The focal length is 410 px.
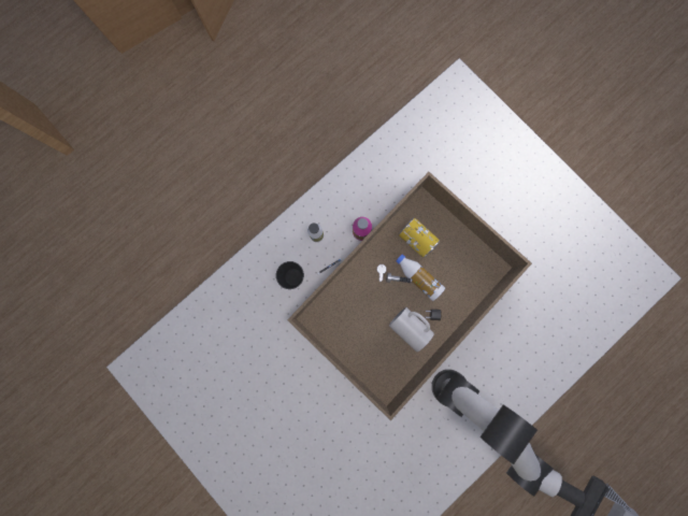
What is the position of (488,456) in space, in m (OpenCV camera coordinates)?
(0.433, 0.595, 1.239)

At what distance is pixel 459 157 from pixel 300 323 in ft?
2.43

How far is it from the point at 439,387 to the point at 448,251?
1.372 feet

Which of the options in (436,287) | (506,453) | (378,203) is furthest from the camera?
(378,203)

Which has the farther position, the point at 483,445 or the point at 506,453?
the point at 483,445

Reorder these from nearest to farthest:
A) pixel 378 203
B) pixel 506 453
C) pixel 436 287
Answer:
pixel 506 453 < pixel 436 287 < pixel 378 203

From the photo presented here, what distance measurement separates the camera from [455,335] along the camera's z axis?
4.035ft

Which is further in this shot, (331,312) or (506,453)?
(331,312)

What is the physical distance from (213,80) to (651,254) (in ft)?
6.53

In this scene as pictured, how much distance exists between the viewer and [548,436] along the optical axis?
1845 millimetres

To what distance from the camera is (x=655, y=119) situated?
6.610 feet

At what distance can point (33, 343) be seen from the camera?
1.91m

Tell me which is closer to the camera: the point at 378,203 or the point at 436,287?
the point at 436,287

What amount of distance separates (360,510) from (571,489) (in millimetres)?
579

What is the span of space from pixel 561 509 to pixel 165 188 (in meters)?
2.32

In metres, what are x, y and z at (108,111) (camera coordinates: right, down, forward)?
(-1.165, -0.725, 2.041)

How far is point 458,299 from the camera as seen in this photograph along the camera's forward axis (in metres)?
1.29

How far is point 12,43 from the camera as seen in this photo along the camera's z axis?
2088mm

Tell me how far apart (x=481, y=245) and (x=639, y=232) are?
3.787 ft

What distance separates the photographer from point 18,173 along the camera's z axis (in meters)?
2.01

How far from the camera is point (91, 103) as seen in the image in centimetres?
204.7

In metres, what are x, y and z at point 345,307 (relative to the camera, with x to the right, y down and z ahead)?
(0.005, 0.156, 1.291)

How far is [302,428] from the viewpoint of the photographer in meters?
1.25
